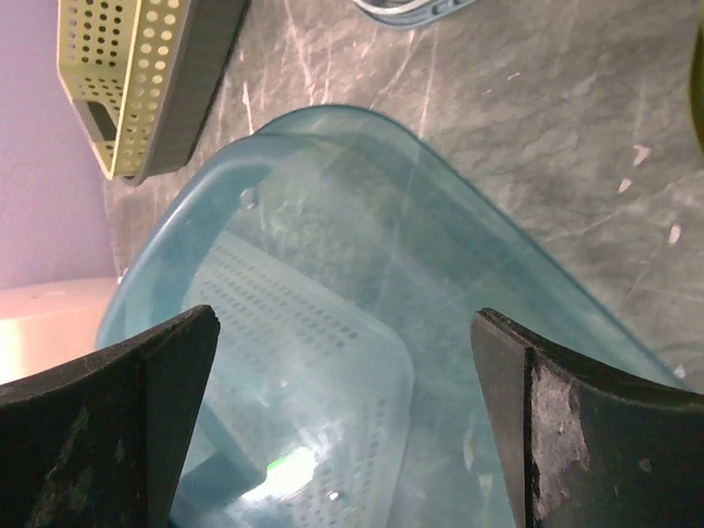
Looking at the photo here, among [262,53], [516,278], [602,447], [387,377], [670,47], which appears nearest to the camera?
[602,447]

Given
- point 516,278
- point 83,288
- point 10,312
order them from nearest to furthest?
point 516,278 < point 10,312 < point 83,288

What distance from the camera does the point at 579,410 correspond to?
0.267 feet

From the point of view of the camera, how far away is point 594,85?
211 mm

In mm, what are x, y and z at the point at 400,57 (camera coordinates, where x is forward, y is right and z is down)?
(286, 27, -135)

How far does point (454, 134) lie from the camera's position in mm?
269

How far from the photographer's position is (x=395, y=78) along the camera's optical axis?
292 mm

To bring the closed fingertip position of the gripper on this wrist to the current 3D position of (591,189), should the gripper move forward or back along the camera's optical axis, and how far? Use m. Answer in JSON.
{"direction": "forward", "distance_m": 0.071}

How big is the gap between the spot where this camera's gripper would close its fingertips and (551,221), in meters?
0.14

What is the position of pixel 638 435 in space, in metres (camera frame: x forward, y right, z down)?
(0.065, 0.042, 0.026)

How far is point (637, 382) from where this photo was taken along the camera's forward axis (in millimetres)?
83

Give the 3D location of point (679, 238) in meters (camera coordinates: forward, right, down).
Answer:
(0.197, 0.147, -0.011)

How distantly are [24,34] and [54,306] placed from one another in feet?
1.60

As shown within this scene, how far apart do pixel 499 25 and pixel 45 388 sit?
0.26m

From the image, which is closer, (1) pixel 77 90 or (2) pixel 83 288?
(1) pixel 77 90

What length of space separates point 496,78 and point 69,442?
25.2 centimetres

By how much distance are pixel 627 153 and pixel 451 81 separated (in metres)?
0.11

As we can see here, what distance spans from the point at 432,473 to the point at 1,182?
2.590 feet

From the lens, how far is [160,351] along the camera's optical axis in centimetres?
10.3

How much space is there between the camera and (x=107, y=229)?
80.0 cm

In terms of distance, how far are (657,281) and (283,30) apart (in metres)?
0.33

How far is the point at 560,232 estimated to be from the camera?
0.768 ft

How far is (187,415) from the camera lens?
0.397 feet

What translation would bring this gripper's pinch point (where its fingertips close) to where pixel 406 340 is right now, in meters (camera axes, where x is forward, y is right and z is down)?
(0.175, 0.038, 0.043)

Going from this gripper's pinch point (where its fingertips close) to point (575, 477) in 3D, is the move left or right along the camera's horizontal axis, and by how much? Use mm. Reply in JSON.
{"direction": "right", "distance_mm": 45}

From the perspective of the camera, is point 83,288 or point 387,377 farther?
point 83,288
